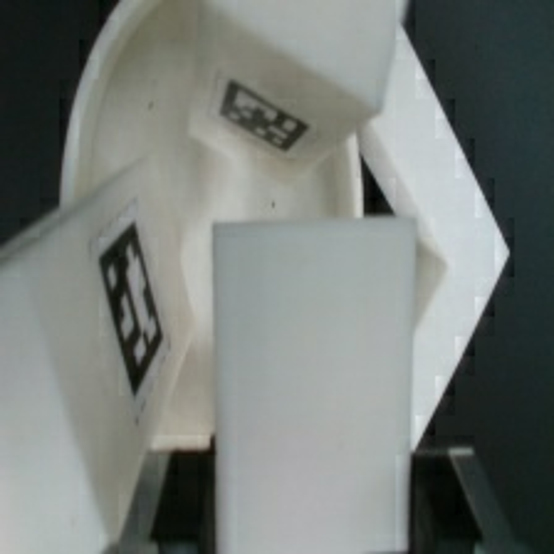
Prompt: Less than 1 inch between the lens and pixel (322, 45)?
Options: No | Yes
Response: No

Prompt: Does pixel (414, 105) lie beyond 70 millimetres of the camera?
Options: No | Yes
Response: Yes

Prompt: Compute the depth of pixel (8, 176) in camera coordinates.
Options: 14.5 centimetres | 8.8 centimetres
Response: 14.5 centimetres

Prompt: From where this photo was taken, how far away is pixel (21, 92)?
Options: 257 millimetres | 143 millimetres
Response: 143 millimetres

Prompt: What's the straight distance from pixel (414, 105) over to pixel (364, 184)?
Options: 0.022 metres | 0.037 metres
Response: 0.037 metres

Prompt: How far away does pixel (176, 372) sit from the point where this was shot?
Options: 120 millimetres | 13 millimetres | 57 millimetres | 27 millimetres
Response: 120 millimetres

